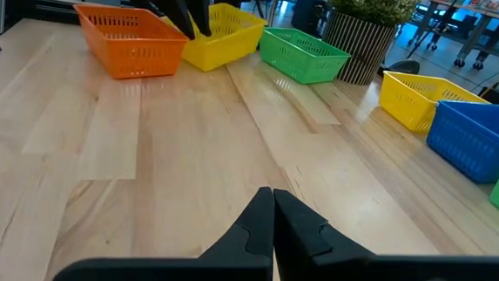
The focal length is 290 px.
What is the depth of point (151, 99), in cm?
35.0
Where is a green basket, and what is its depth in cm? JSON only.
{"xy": [298, 54], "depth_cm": 48.0}
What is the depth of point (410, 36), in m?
3.589
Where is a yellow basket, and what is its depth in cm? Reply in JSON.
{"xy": [412, 92], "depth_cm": 43.0}
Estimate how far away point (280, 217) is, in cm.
8.4
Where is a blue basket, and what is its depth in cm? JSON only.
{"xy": [478, 133], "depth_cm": 33.9}
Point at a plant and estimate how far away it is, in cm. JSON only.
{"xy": [383, 7], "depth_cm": 47.8}
